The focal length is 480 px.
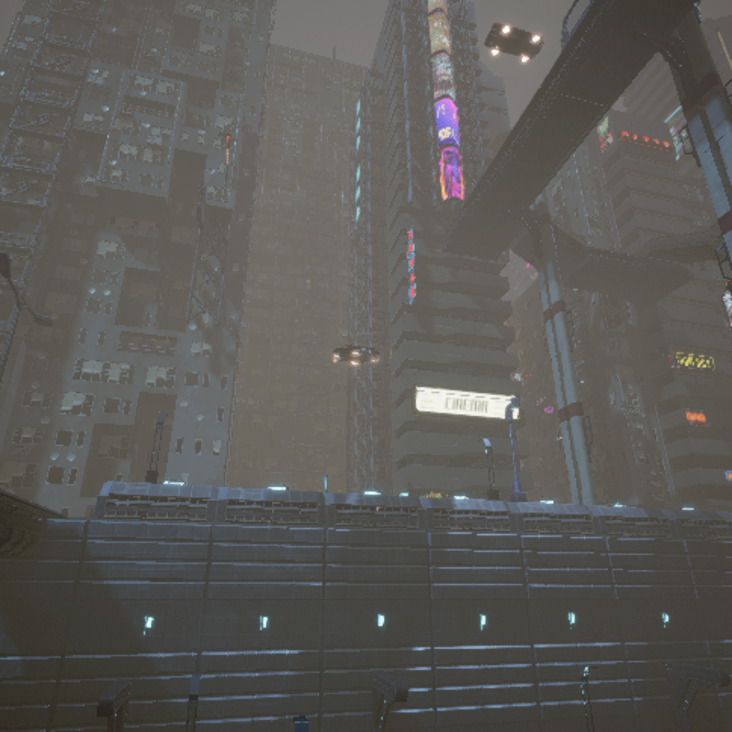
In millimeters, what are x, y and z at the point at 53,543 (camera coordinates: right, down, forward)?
(-15089, 8611, 22272)

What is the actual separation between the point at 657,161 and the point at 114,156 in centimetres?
6426

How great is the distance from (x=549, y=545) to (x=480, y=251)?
30.9 metres

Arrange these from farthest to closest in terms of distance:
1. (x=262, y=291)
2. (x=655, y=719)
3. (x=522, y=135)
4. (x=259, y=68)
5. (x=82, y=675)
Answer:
(x=262, y=291) → (x=259, y=68) → (x=522, y=135) → (x=655, y=719) → (x=82, y=675)

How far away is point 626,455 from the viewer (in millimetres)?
47507

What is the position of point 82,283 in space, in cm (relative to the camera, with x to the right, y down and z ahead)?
(-2525, -717, 4275)

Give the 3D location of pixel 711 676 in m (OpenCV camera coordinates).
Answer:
(18.40, 16.67, 25.34)

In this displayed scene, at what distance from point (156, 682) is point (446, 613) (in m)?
15.1

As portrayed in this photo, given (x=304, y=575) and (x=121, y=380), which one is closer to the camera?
(x=304, y=575)

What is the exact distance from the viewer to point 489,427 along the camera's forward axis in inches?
1827

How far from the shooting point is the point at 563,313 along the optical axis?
4078 cm

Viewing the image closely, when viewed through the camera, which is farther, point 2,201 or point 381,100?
point 381,100

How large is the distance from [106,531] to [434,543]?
1747 centimetres

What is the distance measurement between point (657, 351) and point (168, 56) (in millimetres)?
61844

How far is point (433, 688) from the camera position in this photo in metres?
24.5

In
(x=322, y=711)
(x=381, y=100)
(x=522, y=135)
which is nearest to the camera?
(x=322, y=711)

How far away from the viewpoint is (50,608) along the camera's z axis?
21.3 m

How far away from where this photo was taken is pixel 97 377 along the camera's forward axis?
131 feet

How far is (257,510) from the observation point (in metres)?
26.1

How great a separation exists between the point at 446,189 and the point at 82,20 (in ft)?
137

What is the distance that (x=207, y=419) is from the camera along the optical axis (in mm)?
40801

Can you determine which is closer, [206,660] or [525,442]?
[206,660]

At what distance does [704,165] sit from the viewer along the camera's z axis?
29703mm
